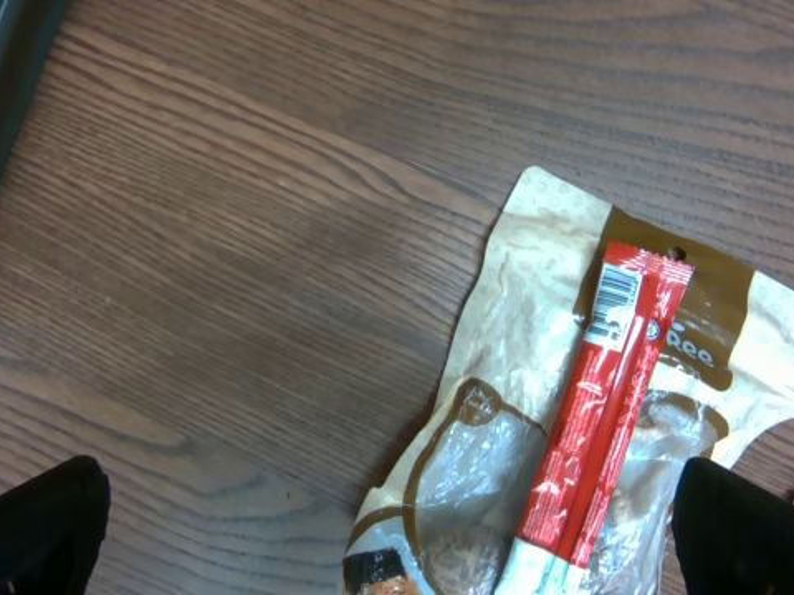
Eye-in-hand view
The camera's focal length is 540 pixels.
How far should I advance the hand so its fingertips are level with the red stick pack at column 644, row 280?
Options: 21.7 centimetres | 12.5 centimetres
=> 12.5 centimetres
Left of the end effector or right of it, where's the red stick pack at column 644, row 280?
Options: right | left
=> right
